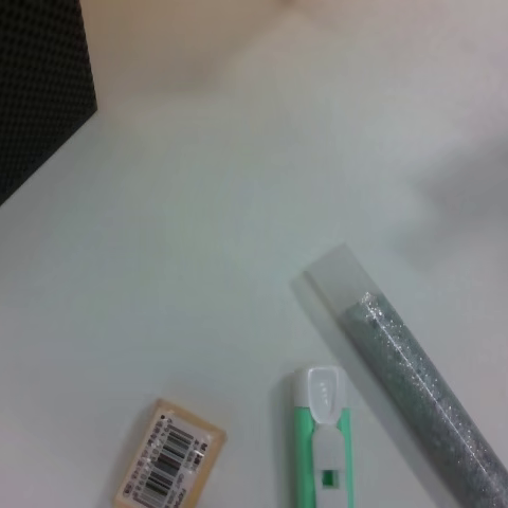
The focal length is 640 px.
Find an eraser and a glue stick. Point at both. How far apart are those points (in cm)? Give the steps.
Eraser: pixel (170, 466), depth ≈ 18.3 cm
Glue stick: pixel (420, 372), depth ≈ 19.3 cm
Offset across the image ≈ 7.8 cm
Depth offset = 19.3 − 18.3 = 1.0 cm
Straight-line distance = √(offset across the image² + depth offset²) = √(7.8² + 1.0²) = 7.9 cm
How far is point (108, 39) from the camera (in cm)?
22.2
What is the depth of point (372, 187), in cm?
21.4
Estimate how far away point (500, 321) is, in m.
0.207
